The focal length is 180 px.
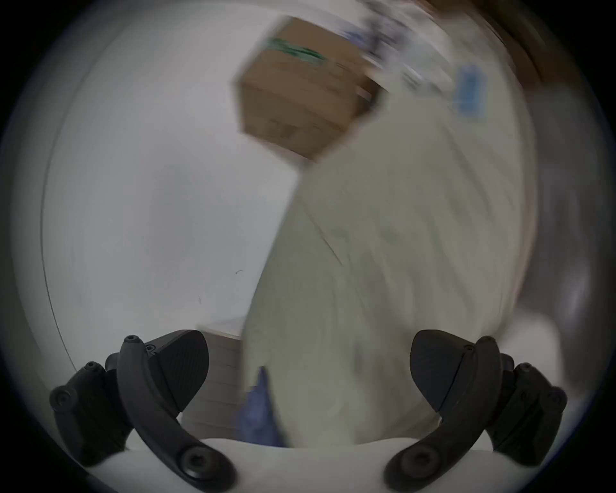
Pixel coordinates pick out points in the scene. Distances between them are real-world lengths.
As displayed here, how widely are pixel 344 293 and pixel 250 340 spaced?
91.3cm

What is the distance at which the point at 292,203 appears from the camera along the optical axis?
1.03 metres

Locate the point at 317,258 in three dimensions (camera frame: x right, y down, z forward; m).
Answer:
(0.028, 0.035, 0.552)

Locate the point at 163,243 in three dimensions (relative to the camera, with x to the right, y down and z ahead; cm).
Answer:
(-102.5, -2.6, 102.7)

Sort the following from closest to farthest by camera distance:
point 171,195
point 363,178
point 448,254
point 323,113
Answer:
point 448,254 → point 363,178 → point 323,113 → point 171,195

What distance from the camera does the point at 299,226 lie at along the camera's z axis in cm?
79.1

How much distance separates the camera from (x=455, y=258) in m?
0.19

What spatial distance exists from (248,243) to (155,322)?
116.1cm

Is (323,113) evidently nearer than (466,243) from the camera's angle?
No

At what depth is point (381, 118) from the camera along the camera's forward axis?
396 millimetres

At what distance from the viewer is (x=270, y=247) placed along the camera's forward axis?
127.6cm

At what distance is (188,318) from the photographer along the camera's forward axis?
1.23m

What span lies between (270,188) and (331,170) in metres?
0.65

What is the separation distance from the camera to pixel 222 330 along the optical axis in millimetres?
1313

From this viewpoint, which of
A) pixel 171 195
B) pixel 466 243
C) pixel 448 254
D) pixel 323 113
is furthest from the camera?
pixel 171 195

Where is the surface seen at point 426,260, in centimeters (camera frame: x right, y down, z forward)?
(17.8, 2.1, 23.7)

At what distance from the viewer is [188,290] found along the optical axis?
1.18 m

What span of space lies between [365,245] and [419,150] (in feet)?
0.74

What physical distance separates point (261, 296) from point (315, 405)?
0.81 m

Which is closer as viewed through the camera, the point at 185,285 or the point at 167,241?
the point at 167,241

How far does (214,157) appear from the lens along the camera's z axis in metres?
1.00

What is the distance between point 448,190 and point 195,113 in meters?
1.40

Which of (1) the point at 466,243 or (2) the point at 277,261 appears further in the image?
(2) the point at 277,261
